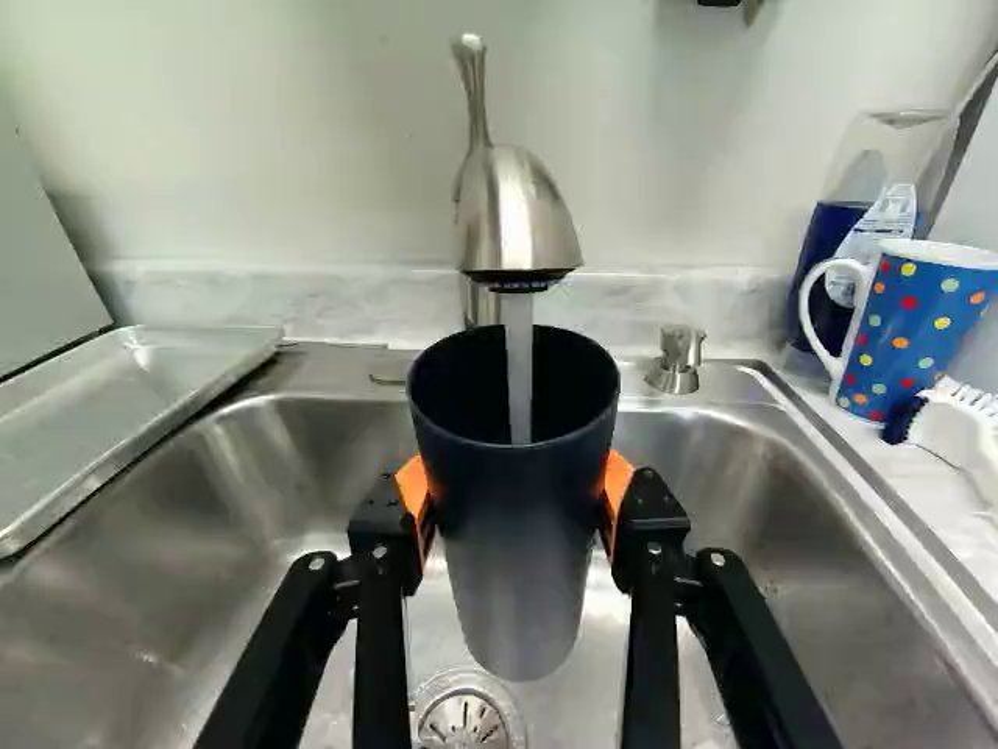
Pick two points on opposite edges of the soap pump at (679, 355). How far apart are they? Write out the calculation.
Actual size ≈ 6.6 cm
Endpoints: (668, 392), (689, 326)
Size in the image = √((689 - 668)² + (392 - 326)²) = 69 px
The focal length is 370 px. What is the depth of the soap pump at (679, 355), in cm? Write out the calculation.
Depth = focal length · actual size / size in the image = 370 · 6.6 / 69 = 35.4 cm
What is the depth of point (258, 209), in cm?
43.2
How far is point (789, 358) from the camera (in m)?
0.41
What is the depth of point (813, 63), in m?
0.32
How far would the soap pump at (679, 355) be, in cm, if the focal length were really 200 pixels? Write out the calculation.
Depth = focal length · actual size / size in the image = 200 · 6.6 / 69 = 19.1 cm
